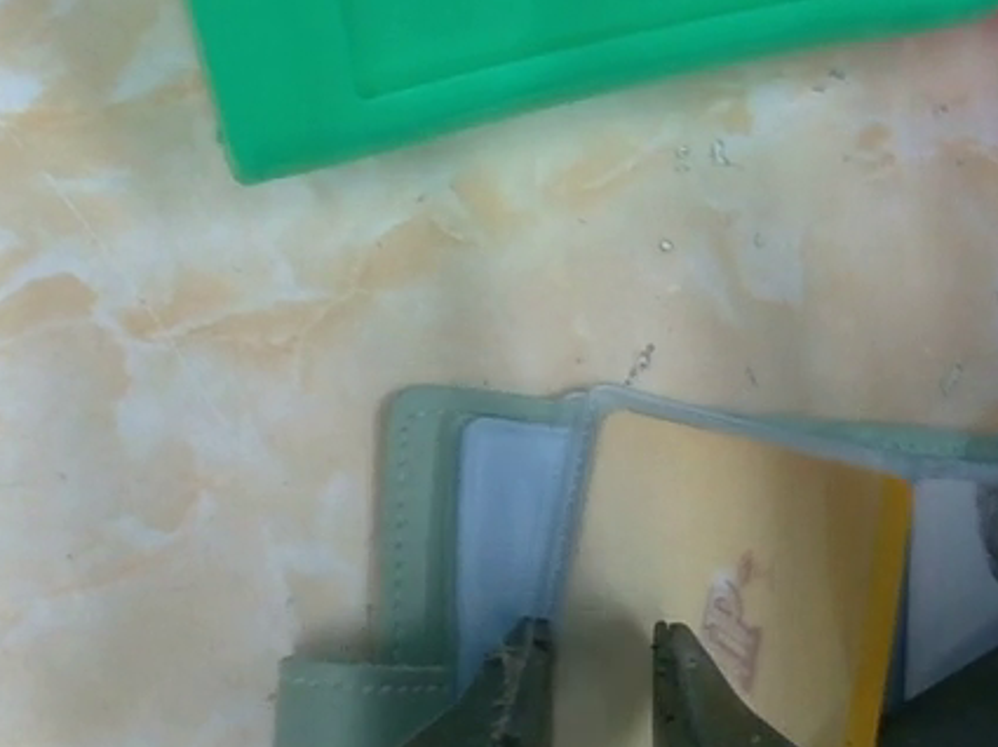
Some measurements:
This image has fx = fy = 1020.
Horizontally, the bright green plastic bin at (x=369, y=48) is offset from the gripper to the left.
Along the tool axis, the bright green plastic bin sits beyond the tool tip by 3.2 cm.
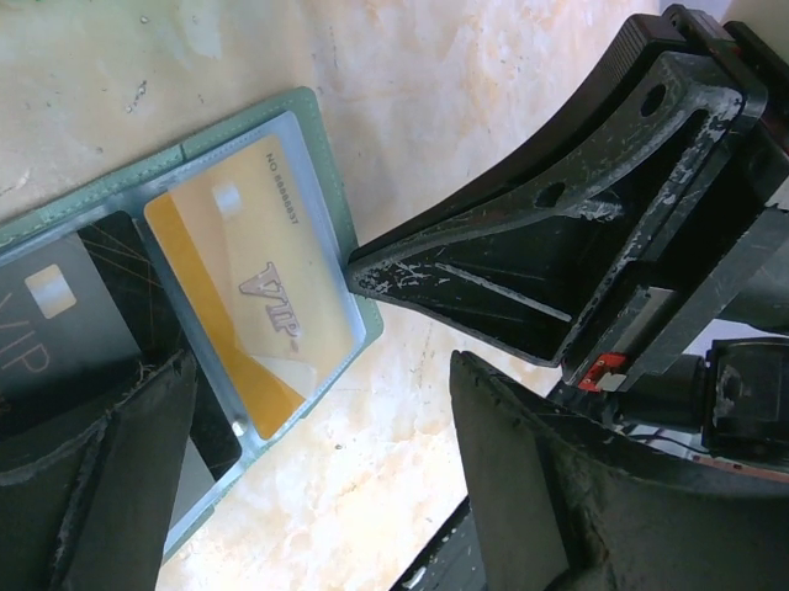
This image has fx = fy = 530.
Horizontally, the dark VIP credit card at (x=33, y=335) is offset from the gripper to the left.
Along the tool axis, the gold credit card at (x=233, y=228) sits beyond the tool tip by 3.7 cm.
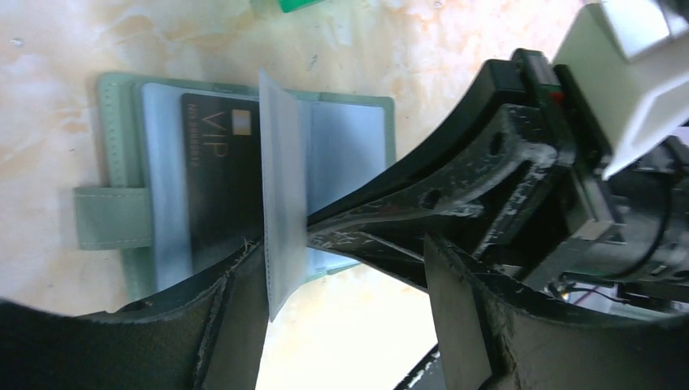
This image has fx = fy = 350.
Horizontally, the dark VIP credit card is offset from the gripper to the left.
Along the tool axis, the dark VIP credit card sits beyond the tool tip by 4.3 cm.
